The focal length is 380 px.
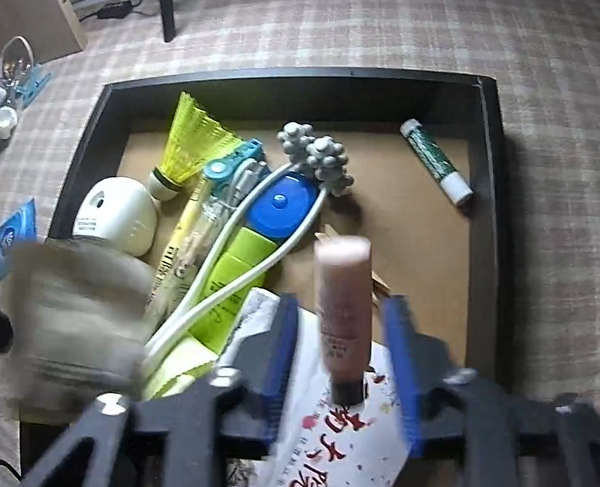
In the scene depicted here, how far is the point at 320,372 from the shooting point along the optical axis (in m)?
0.214

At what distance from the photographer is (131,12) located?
43.8 cm

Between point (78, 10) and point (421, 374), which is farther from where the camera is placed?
point (78, 10)

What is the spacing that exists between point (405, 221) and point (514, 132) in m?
0.134

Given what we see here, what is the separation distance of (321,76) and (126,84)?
18.8cm

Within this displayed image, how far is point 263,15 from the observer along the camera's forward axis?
0.383 meters

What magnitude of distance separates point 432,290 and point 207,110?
0.804ft

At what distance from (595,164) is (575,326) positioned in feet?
0.493

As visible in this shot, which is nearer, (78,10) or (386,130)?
(386,130)

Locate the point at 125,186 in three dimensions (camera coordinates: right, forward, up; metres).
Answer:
(-0.140, 0.280, 0.042)

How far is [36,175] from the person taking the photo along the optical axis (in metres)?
0.375

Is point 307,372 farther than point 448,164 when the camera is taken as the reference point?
No

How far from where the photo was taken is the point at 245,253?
26.1 cm

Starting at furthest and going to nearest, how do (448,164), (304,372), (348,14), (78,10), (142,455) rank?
(78,10), (348,14), (448,164), (304,372), (142,455)

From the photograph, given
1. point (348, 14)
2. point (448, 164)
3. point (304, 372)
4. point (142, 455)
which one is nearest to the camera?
point (142, 455)

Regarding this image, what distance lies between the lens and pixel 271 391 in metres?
0.085

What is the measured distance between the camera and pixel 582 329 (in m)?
0.228

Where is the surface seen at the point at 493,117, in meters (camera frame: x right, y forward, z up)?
(0.138, 0.237, 0.090)

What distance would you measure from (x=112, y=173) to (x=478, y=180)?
325 mm

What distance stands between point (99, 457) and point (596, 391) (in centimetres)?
31.2

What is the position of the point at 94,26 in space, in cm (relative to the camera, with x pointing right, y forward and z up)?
(-32.3, 45.0, 31.5)

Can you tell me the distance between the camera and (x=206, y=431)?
70 millimetres

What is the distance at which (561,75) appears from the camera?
11.60 inches
